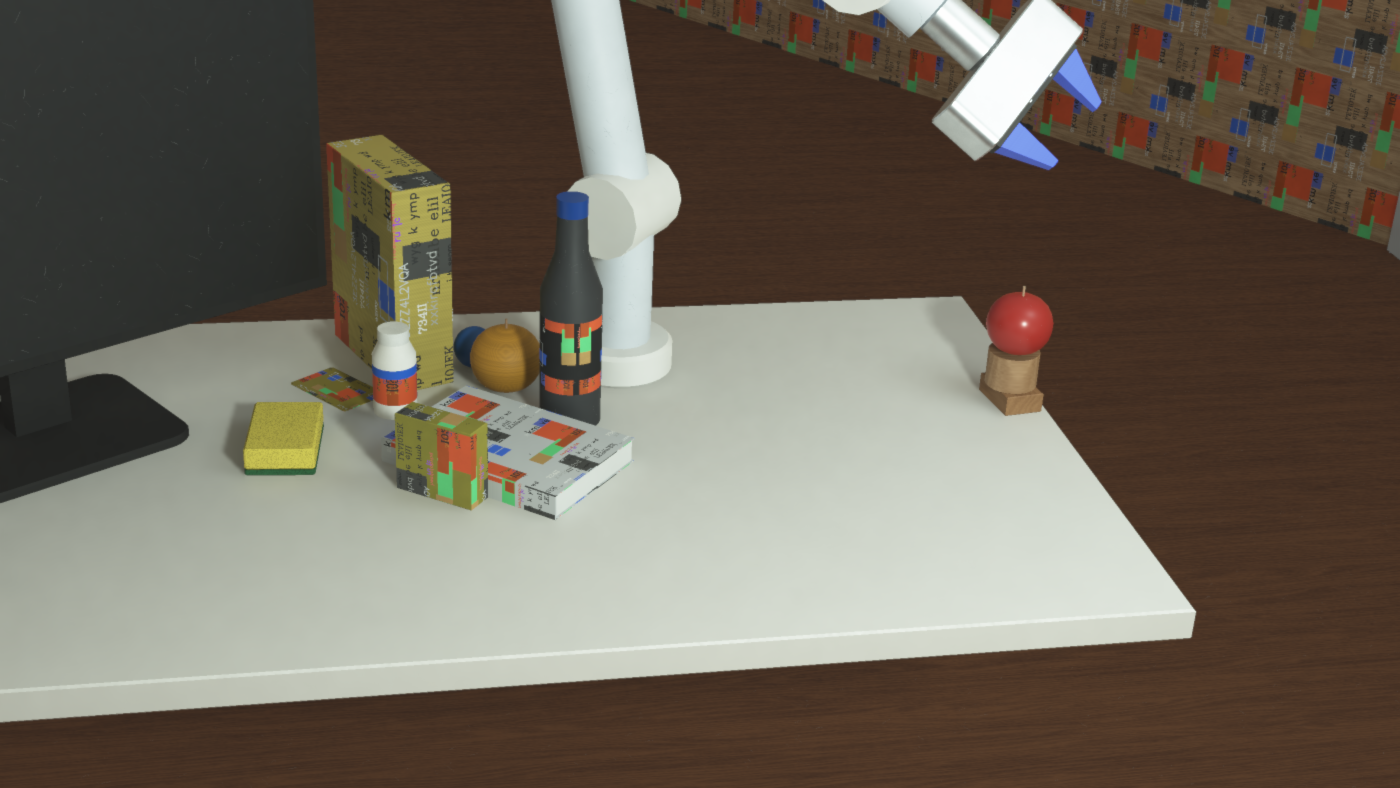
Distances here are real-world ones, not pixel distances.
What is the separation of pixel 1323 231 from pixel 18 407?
335.1 cm

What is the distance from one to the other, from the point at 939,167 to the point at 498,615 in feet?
10.742

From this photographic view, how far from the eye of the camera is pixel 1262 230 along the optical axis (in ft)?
14.390

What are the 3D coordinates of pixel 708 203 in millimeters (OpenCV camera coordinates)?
(19, -435, 4391)

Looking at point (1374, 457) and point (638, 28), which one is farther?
point (638, 28)

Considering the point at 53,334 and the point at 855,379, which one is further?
the point at 855,379

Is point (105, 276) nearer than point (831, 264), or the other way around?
point (105, 276)

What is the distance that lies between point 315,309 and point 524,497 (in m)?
2.161

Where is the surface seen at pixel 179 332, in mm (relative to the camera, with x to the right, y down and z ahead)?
(-548, -65, 2027)

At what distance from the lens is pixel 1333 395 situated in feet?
11.900

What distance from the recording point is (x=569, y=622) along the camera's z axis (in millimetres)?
1567

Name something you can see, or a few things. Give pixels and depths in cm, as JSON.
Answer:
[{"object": "sponge", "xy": [283, 438], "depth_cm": 177.1}, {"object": "cylinder", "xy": [1011, 371], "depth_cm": 192.0}]

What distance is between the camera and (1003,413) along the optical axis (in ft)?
6.350

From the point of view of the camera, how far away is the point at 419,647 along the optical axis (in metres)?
1.527

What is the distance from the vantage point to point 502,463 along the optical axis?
1.751 metres

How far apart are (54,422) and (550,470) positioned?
478 millimetres

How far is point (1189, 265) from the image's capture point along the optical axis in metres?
4.178

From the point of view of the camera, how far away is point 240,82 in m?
1.804
